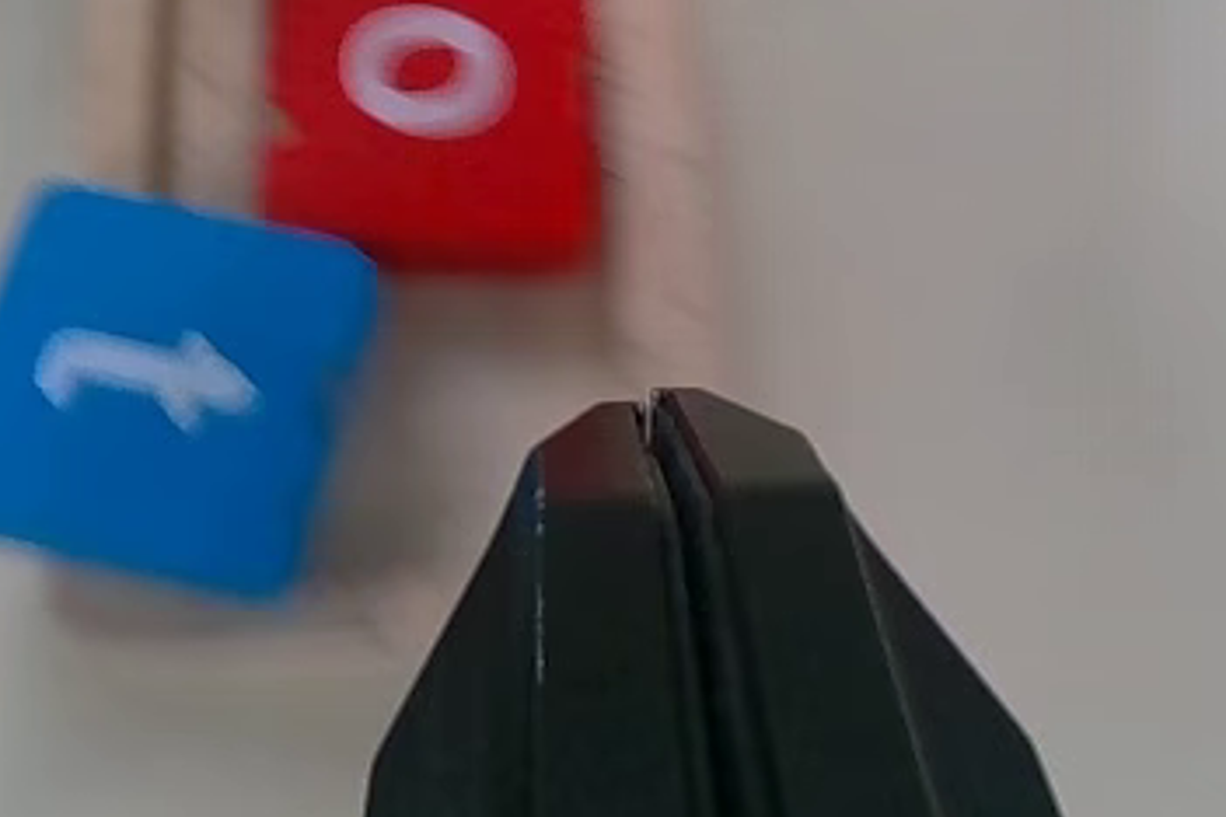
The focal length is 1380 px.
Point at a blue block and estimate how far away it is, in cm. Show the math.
Position in the image: (137, 420)
Endpoints: (96, 563), (202, 213)
Size in the image = √((202 − 96)² + (563 − 213)²) = 366 px
True size ≈ 3.1 cm
Depth = focal length × true size ÷ size in the image = 1380 × 3.1 ÷ 366 = 11.7 cm
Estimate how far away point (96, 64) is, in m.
0.138
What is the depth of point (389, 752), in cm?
7.0
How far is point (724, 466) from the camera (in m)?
0.078
